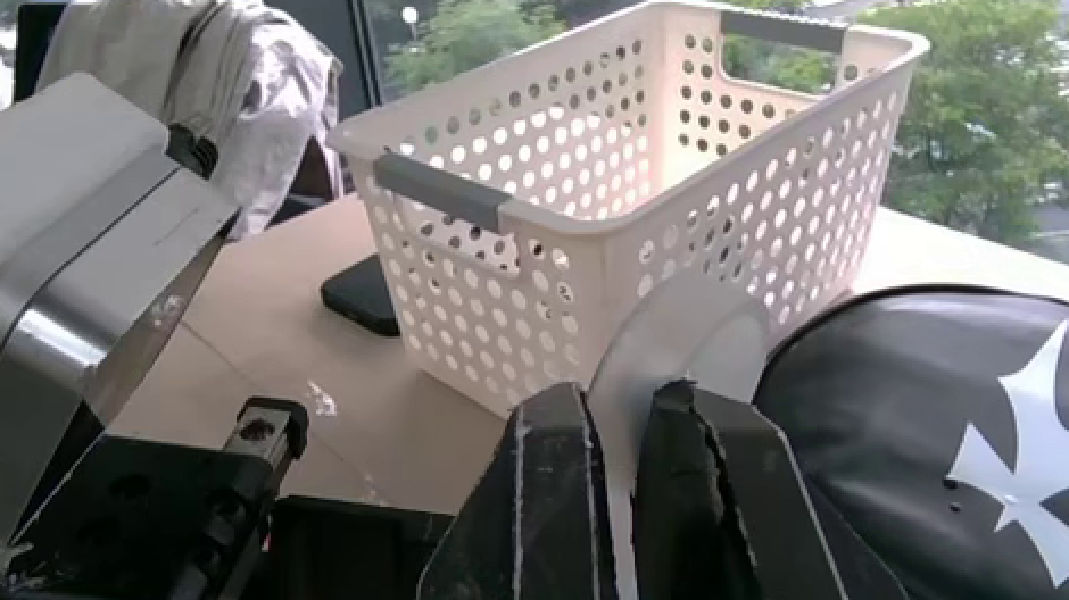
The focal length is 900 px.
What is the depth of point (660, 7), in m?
0.49
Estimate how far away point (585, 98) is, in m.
0.47
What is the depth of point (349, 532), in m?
0.16
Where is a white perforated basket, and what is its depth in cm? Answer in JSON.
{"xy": [587, 167], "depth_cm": 48.4}
